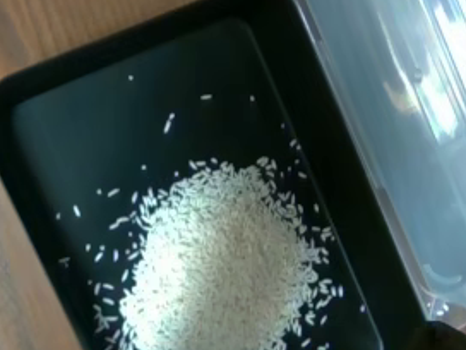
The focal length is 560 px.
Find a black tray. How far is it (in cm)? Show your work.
Position in the image: (72, 119)
Opposite edges: (69, 313), (368, 189)
Apparent size = sqrt((368 - 69)^2 + (313 - 189)^2) = 324 px
Physical size ≈ 18.9 cm
Distance = focal length * physical size / apparent size = 560 * 18.9 / 324 = 32.7 cm
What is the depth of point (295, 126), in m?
0.346
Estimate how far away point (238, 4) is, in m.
0.322
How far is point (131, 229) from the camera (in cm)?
31.8
